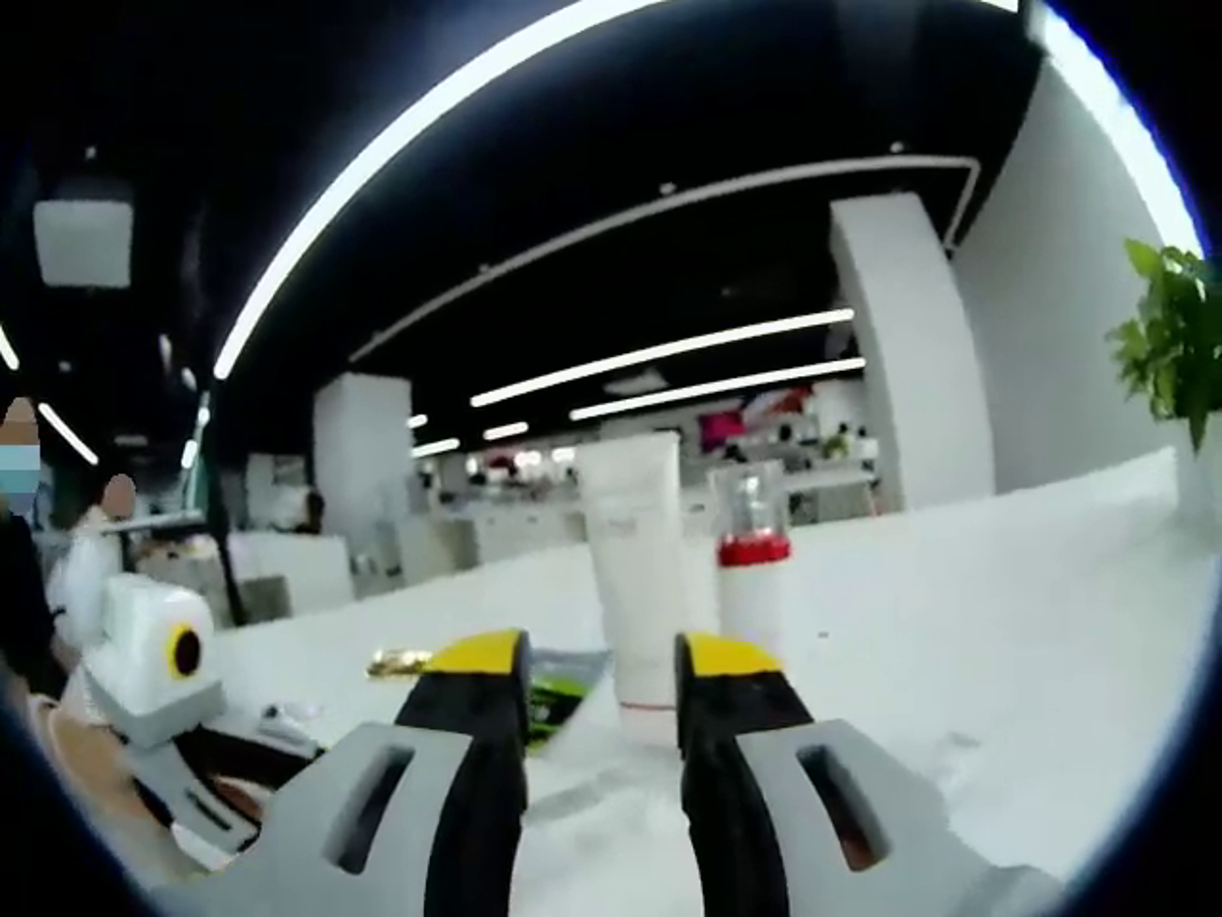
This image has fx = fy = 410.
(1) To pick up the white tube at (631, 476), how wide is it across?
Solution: about 4.4 cm
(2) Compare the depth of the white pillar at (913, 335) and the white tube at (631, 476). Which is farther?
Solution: the white pillar
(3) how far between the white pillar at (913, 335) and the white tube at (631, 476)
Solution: about 247.8 cm
